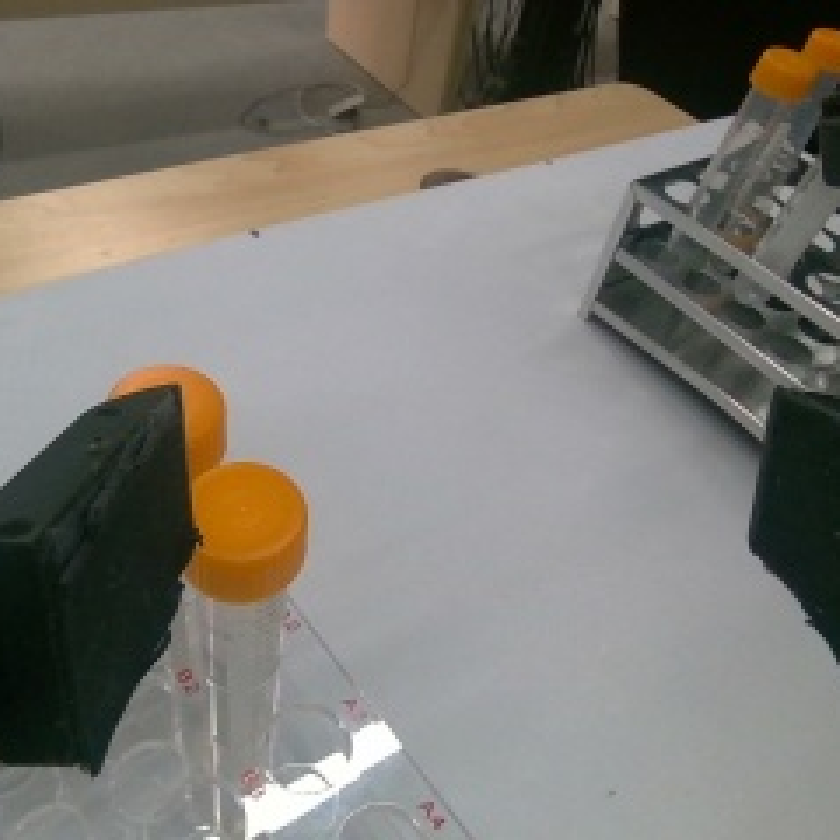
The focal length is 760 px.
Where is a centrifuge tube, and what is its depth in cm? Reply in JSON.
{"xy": [743, 166], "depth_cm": 31.0}
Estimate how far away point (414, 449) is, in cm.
29.6
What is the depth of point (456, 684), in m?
0.234
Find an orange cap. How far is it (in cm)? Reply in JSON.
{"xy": [243, 568], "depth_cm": 11.6}
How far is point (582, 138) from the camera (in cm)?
54.3
